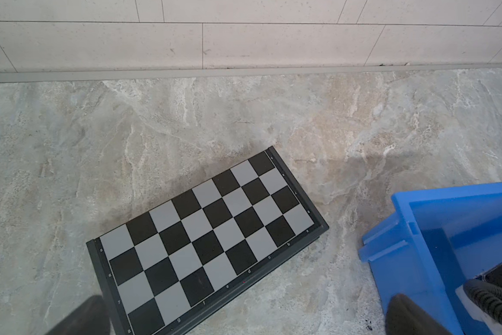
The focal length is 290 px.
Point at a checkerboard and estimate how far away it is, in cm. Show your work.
Position in the image: (181, 259)
Endpoints: (163, 203), (230, 299)
Apparent size = sqrt((230 - 163)^2 + (299 - 203)^2) = 117 px
True size: about 12.2 cm
Distance from the camera = focal length * true size / apparent size = 290 * 12.2 / 117 = 30.2 cm
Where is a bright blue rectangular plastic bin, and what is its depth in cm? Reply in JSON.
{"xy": [457, 230], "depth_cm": 38.6}
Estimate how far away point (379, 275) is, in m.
0.34
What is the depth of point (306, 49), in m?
0.53
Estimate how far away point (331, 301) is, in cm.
33.8
